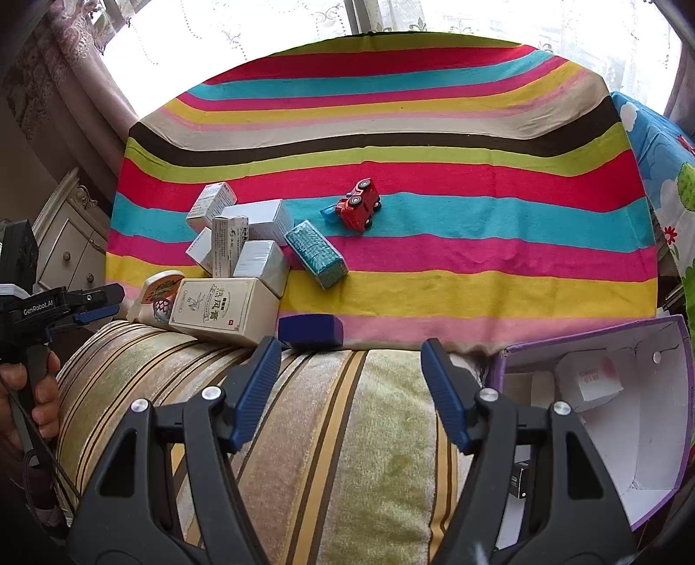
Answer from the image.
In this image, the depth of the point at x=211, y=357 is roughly 7.8 inches.
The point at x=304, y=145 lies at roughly 16.0 inches from the camera.
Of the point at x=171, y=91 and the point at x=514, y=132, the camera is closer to the point at x=514, y=132.
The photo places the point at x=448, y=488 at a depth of 3.8 inches.
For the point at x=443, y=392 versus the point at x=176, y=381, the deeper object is the point at x=176, y=381.
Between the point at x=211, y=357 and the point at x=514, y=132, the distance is 20.1 inches.
